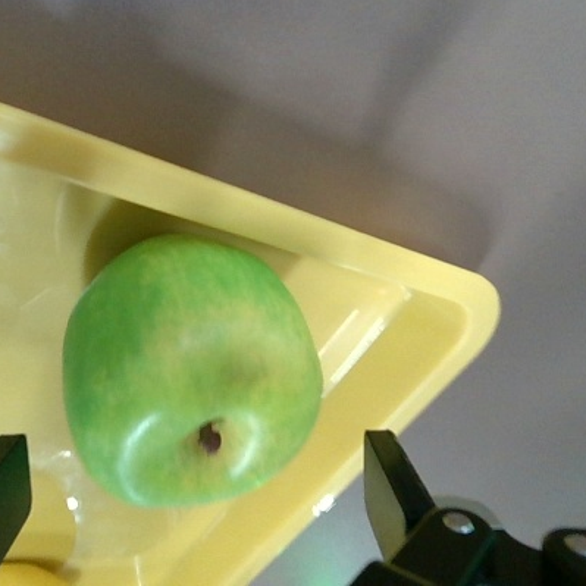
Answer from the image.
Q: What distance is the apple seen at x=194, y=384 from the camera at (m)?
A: That's 0.153 m.
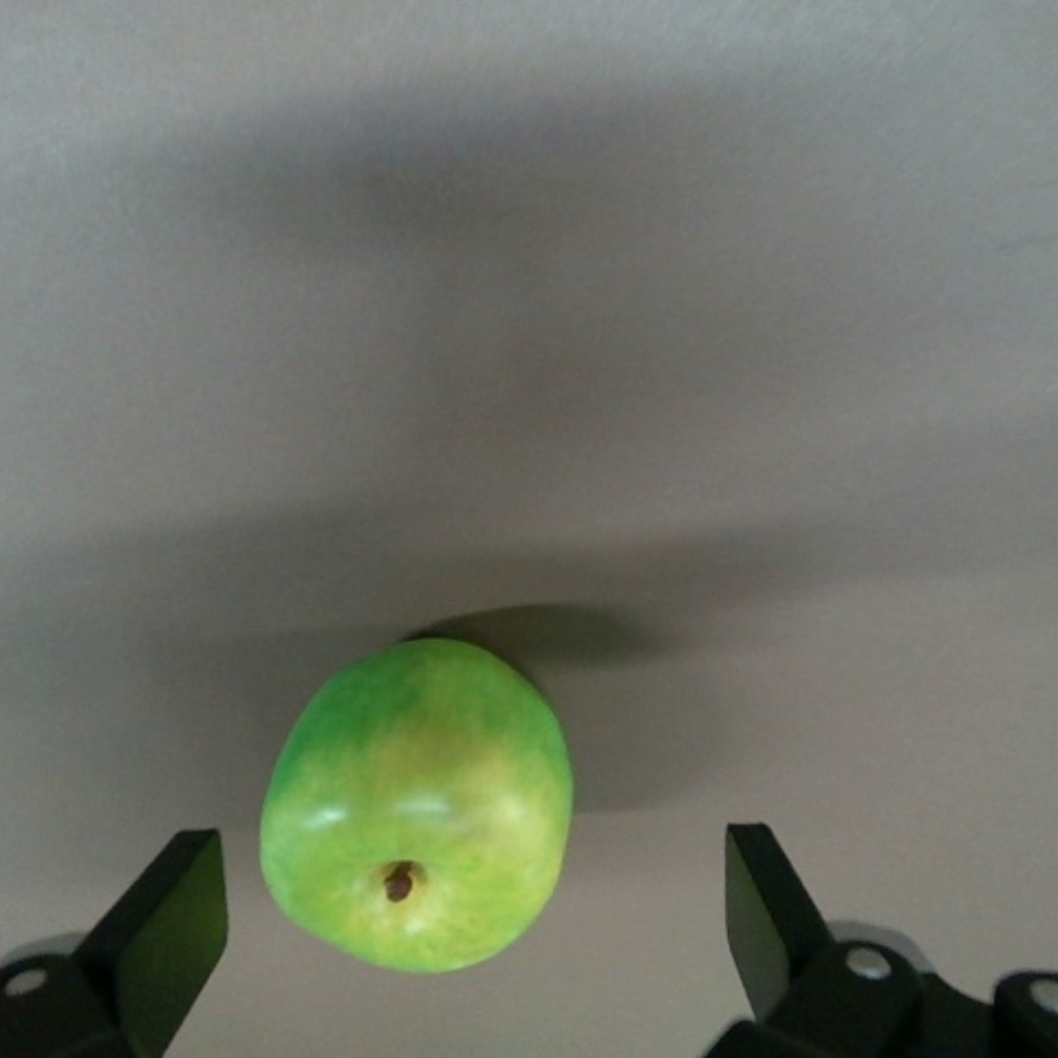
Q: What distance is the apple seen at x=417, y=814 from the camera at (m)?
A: That's 0.198 m.
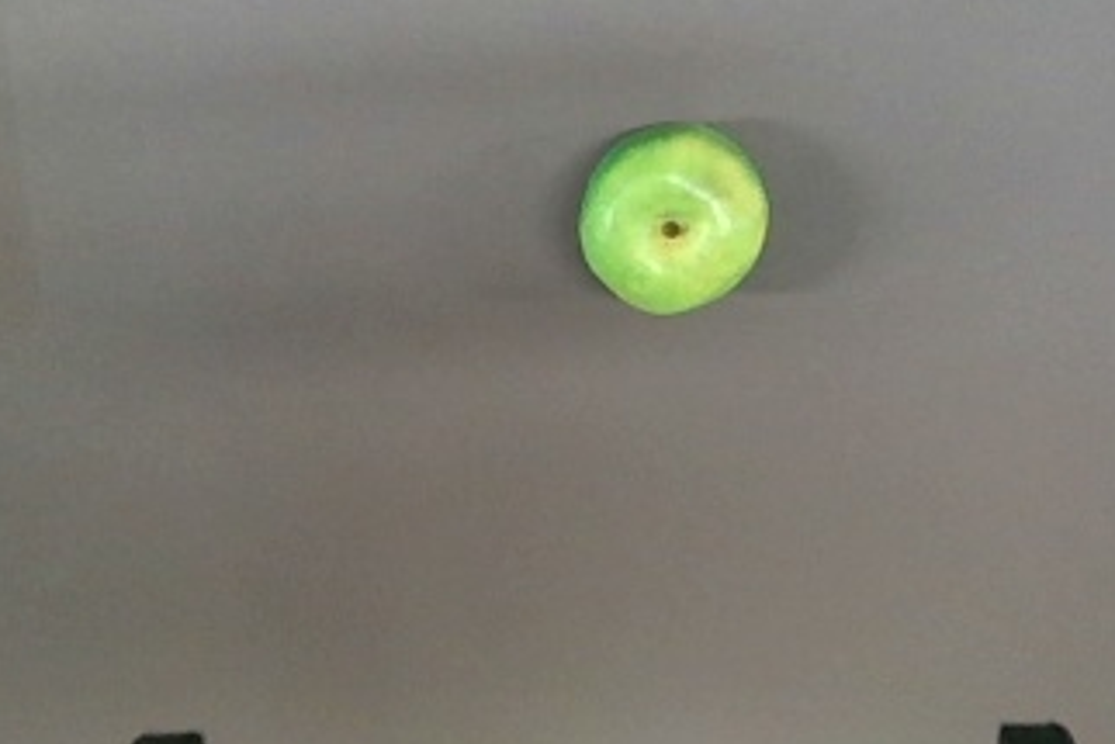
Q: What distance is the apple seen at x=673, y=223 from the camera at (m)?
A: That's 0.555 m.
